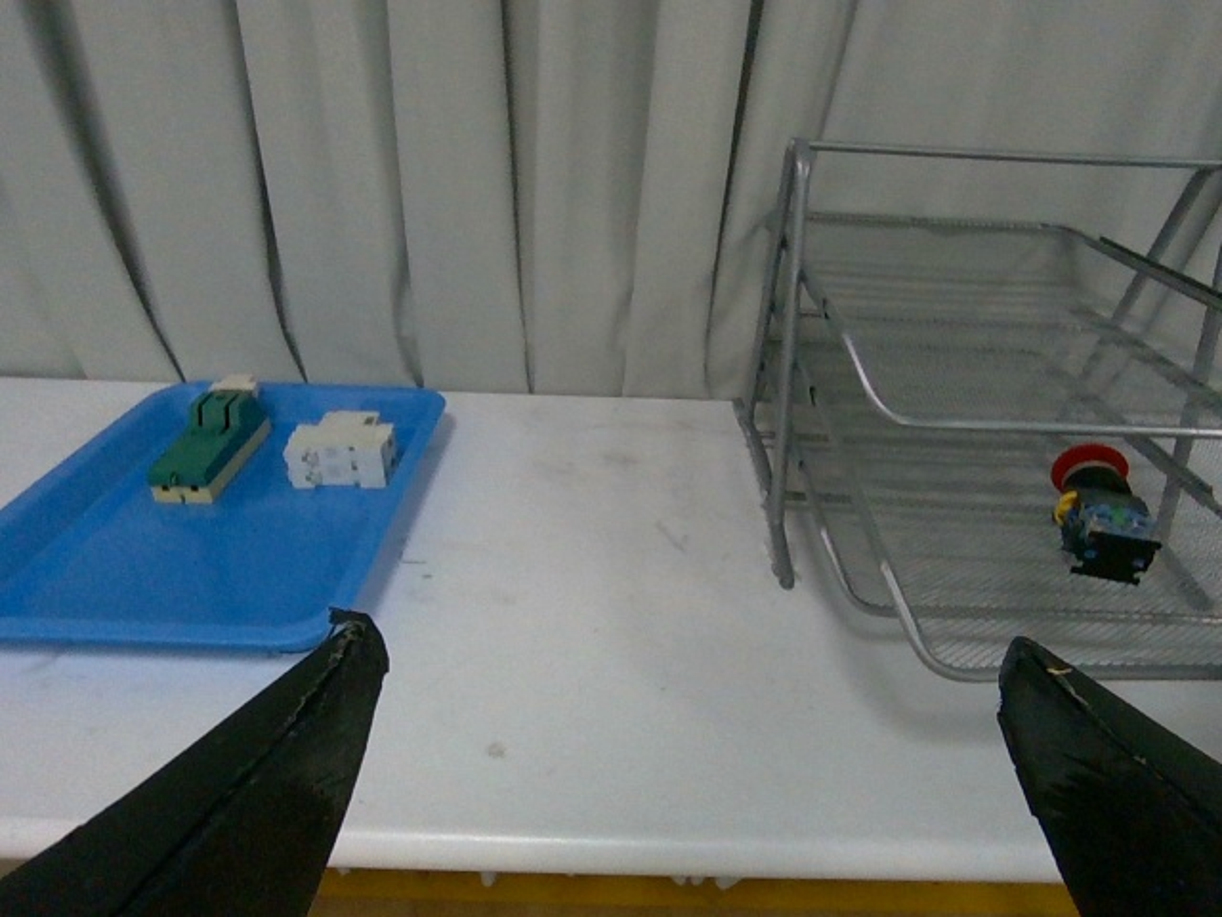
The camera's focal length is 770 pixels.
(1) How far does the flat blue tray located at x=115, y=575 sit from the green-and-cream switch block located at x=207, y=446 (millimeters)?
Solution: About 128 mm
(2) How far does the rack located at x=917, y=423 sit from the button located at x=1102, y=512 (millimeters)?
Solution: About 171 mm
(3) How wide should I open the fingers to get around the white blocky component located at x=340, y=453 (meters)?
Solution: About 0.083 m
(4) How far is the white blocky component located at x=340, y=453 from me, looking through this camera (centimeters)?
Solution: About 59.1 cm
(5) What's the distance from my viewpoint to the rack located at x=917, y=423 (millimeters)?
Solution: About 379 mm
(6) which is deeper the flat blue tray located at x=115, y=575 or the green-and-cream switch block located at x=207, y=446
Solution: The green-and-cream switch block
